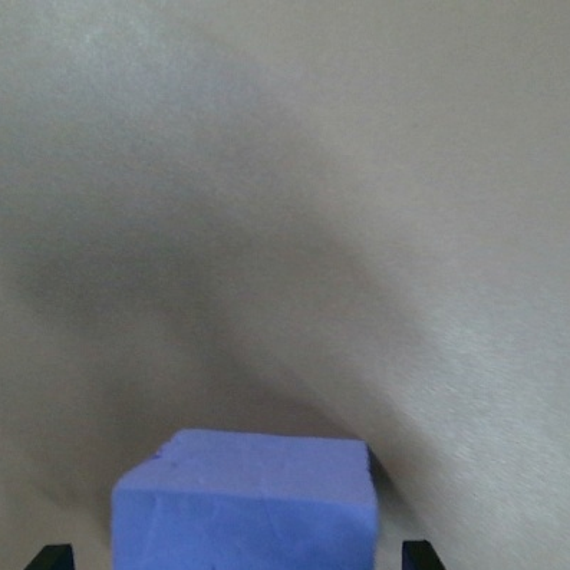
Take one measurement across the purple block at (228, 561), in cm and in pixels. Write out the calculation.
True span ≈ 5.9 cm
Edges: (114, 558), (372, 565)
Apparent span = √((372 - 114)² + (565 - 558)²) = 258 px
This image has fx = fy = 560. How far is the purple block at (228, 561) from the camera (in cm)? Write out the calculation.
Distance = focal length · true span / apparent span = 560 · 5.9 / 258 = 12.8 cm
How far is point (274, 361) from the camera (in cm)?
17.6
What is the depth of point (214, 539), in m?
0.125
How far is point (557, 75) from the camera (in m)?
0.162
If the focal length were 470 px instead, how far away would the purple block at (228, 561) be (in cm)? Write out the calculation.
Distance = focal length · true span / apparent span = 470 · 5.9 / 258 = 10.7 cm
